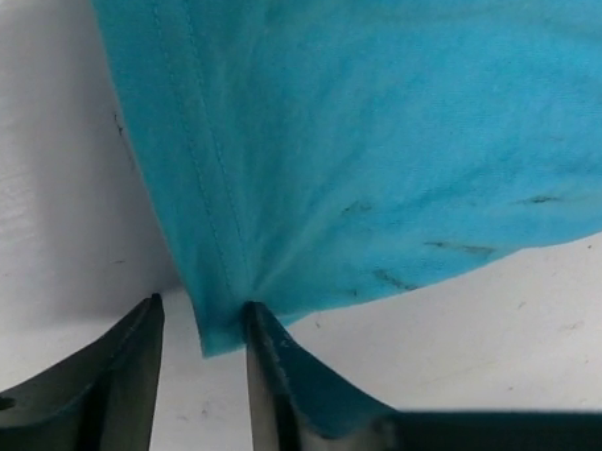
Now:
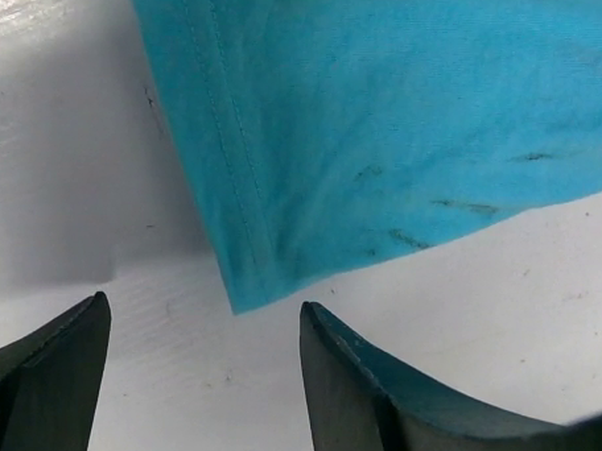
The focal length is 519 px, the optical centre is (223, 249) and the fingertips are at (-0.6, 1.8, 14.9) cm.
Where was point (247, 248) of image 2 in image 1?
[226, 294]
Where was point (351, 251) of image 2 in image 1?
[332, 290]
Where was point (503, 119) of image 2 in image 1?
[509, 158]
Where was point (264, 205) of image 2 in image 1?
[245, 246]
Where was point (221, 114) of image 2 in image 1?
[199, 149]
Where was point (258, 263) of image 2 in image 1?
[236, 305]
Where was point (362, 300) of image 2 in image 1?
[345, 333]
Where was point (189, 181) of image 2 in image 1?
[162, 223]
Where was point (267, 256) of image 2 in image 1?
[245, 296]
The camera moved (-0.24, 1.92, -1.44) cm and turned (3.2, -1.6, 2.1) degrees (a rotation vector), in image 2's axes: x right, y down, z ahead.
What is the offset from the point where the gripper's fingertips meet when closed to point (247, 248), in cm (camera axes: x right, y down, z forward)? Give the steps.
In image 1: (226, 294)
Lens distortion: small
Corrected for the turn = (226, 294) rotated by (-3.2, 1.6, -2.1) degrees = (243, 323)
Shift in y = 323 - 248 = 75 px
Pixels from centre = 323 - 249 = 74 px
Depth = (focal length · move down - pixels from centre · move ahead) / shift = (519 · 1.92 - 74 · (-1.44)) / 75 = (996.48 - (-106.56)) / 75 = 1103.04 / 75 = 14.7 cm
Right of the camera = (x - centre x) · depth / focal length = (247 - 223) · 14.7 / 519 = 0.7 cm
Down from the camera = (y - centre y) · depth / focal length = (248 - 249) · 14.7 / 519 = 0.0 cm
From the fingertips = (right, down, depth) - fingertips = (0.7, 0.0, 14.7) - (-0.6, 1.8, 14.9) = (1.3, -1.8, -0.2) cm
Between the fingers? maybe
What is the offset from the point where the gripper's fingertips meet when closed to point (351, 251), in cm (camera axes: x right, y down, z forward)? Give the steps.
In image 1: (332, 290)
Lens distortion: small
Corrected for the turn = (332, 290) rotated by (-3.2, 1.6, -2.1) degrees = (350, 315)
Shift in y = 315 - 251 = 64 px
Pixels from centre = 315 - 249 = 66 px
Depth = (focal length · move down - pixels from centre · move ahead) / shift = (519 · 1.92 - 66 · (-1.44)) / 64 = (996.48 - (-95.04)) / 64 = 1091.52 / 64 = 17.1 cm
Right of the camera = (x - centre x) · depth / focal length = (351 - 223) · 17.1 / 519 = 4.2 cm
Down from the camera = (y - centre y) · depth / focal length = (251 - 249) · 17.1 / 519 = 0.1 cm
From the fingertips = (right, down, depth) - fingertips = (4.2, 0.1, 17.1) - (-0.6, 1.8, 14.9) = (4.8, -1.7, 2.2) cm
Between the fingers? no
